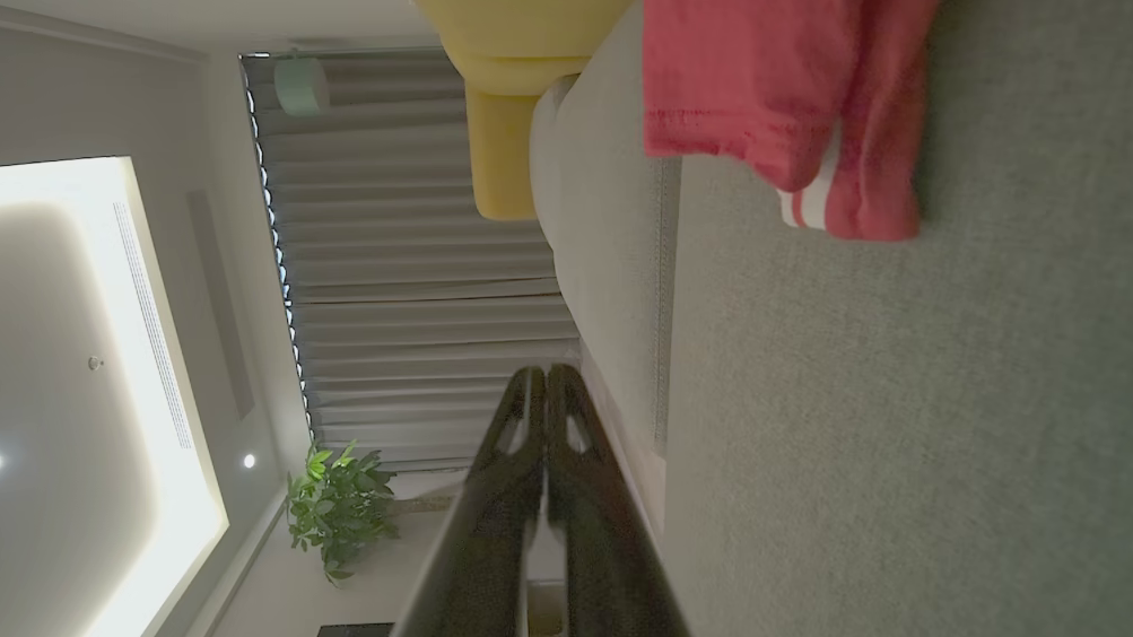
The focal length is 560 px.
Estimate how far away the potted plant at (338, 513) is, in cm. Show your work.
Actual size ~ 61.0 cm
Opposite edges: (288, 517), (390, 509)
Size in pixels = sqrt((390 - 288)**2 + (517 - 509)**2) = 102 px
Depth = focal length * actual size / size in pixels = 560 * 61.0 / 102 = 334.9 cm
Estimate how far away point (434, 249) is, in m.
3.754
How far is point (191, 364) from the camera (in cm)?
320.8
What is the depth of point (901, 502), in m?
0.156
